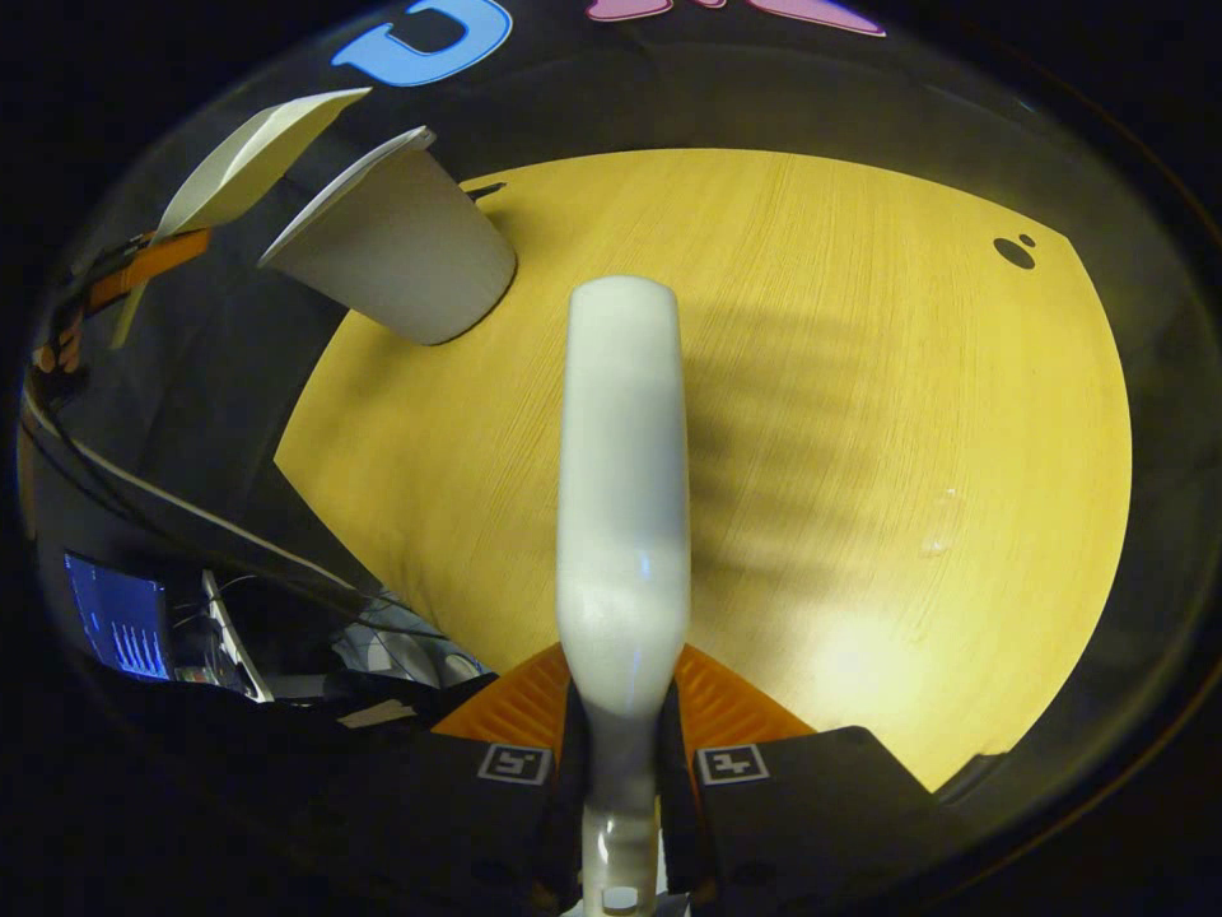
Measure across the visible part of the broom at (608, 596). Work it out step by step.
Physical span ≈ 3.3 cm
Endpoints: (556, 596), (689, 596)
Span in the image = 689 − 556 = 133 px
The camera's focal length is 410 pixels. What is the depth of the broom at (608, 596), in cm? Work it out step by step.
Depth = focal length × physical span / span in the image = 410 × 3.3 / 133 = 10.2 cm
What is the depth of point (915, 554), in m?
0.202
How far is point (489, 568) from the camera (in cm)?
31.8
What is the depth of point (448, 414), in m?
0.376
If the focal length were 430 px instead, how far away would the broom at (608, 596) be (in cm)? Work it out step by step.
Depth = focal length × physical span / span in the image = 430 × 3.3 / 133 = 10.7 cm
